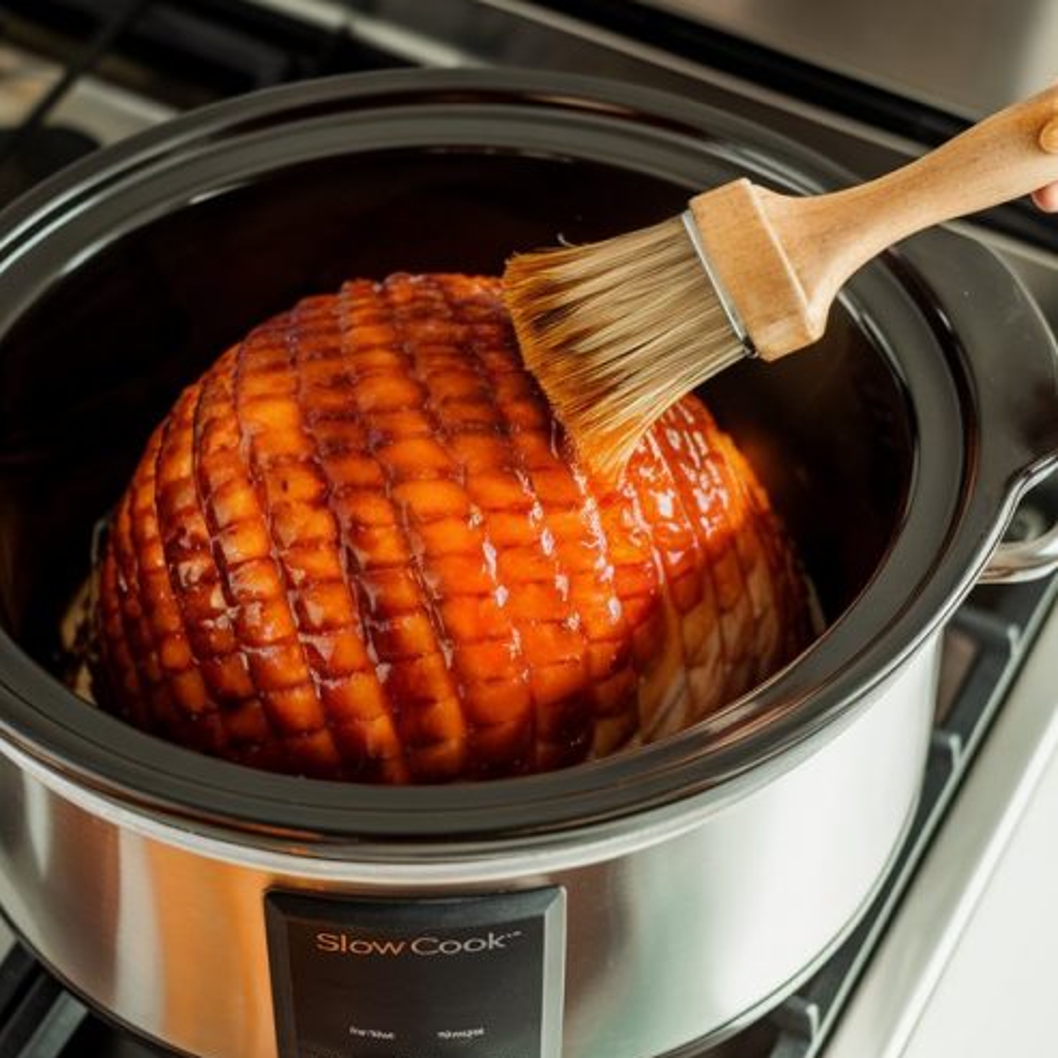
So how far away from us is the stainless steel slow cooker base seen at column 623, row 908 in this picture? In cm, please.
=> 108.4 cm
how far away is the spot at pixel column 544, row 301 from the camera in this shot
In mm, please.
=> 1146 mm
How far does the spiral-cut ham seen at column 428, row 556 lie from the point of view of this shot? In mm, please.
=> 1122 mm
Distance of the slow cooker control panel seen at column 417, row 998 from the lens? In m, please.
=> 1.084 m
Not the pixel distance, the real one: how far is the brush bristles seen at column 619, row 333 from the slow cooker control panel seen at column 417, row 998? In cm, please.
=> 21.5 cm
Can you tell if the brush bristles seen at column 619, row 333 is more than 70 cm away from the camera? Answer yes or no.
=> Yes
